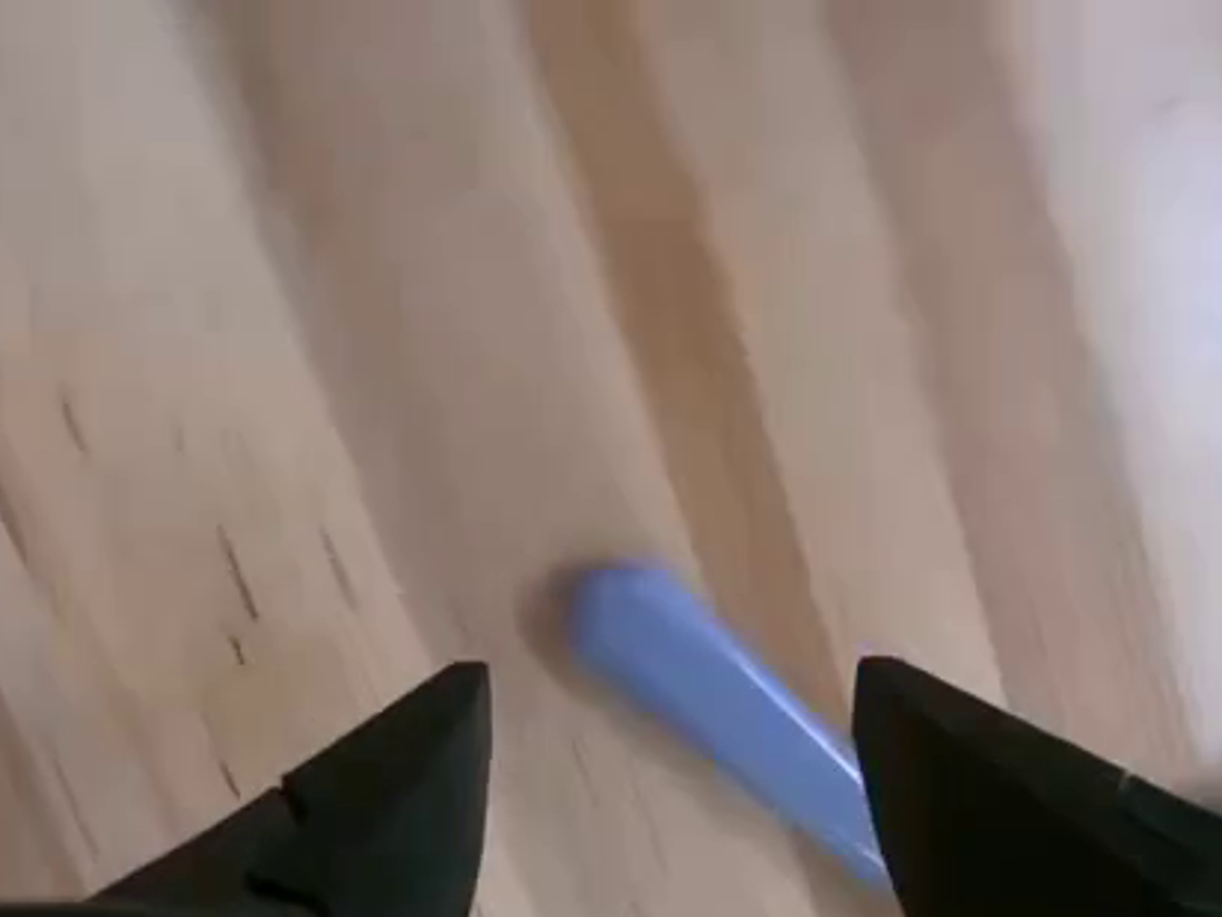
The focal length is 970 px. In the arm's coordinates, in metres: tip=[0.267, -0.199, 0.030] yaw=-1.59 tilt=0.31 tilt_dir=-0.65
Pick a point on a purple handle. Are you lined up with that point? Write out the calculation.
Purple handle: pixel (719, 722)
Where the gripper would land: (605, 625)
Error right in the picture ≈ 0.020 m
Error up in the picture ≈ -0.018 m
Picture right, in the arm's axes = (cos(yaw), sin(yaw)) = (cos(-1.59), sin(-1.59)) = (-0.019, -1.000)
Picture up, in the arm's axes = (-sin(yaw), cos(yaw)) = (1.000, -0.019)
Move = error right × picture right + error up × picture up = 0.020 × (-0.019, -1.000) + (-0.018) × (1.000, -0.019) = (-0.018, -0.020) m
Goal = tip + move = (0.267, -0.199) + (-0.018, -0.020) = (0.249, -0.219) m
Distance to move = √((-0.018)² + (-0.020)²) = 0.027 m
Lined up (within 0.02 m)? 0.027 ≥ 0.02, so no
